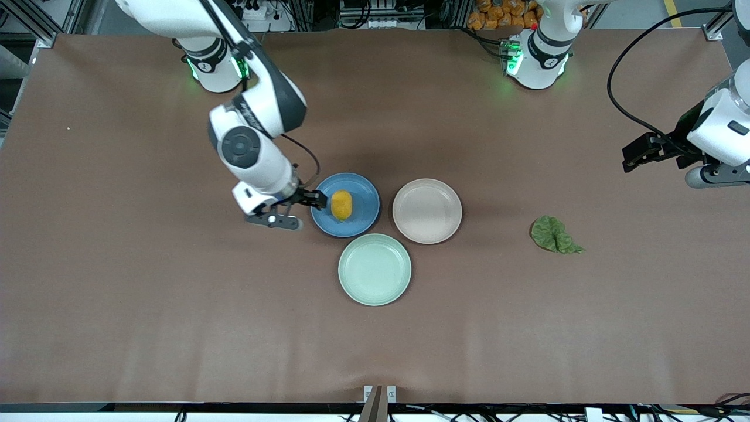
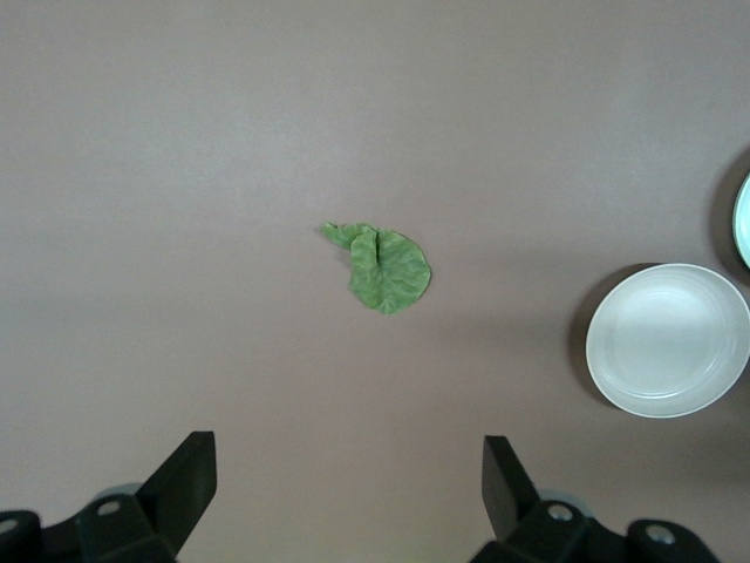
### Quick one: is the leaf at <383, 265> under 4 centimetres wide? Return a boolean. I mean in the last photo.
false

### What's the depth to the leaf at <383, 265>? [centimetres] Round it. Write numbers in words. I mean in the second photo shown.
fifty-seven centimetres

